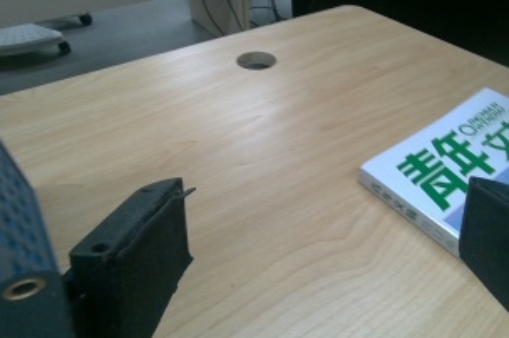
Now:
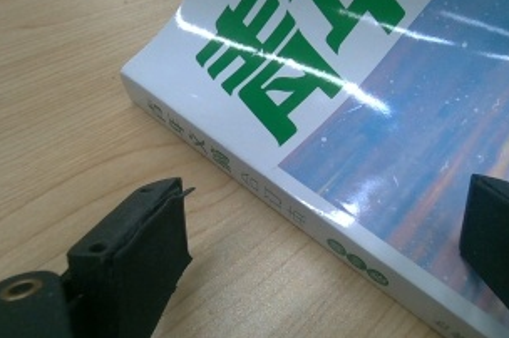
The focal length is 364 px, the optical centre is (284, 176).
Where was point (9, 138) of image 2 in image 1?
[250, 229]
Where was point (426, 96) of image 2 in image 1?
hidden
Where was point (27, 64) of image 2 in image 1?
[248, 187]
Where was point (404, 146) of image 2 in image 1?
hidden
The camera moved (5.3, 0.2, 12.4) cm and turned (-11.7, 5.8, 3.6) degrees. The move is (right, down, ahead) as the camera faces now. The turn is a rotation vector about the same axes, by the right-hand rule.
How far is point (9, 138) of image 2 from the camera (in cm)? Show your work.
In image 1: (250, 229)
Lens distortion: small
Corrected for the turn = (250, 229) rotated by (11.7, -5.8, -3.6) degrees = (214, 158)
Disparity in x = 214 − 9 = 205 px
Pixels from centre = 214 − 284 = -70 px
Depth = (focal length × move right − pixels from centre × move ahead) / disparity = (364 × 5.3 − (-70) × 12.4) / 205 = (1929.2 − (-868)) / 205 = 2797.2 / 205 = 13.6 cm
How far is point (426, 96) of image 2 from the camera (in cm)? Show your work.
In image 1: hidden, so can't triangulate
Depth by eye ≈ 12.2 cm
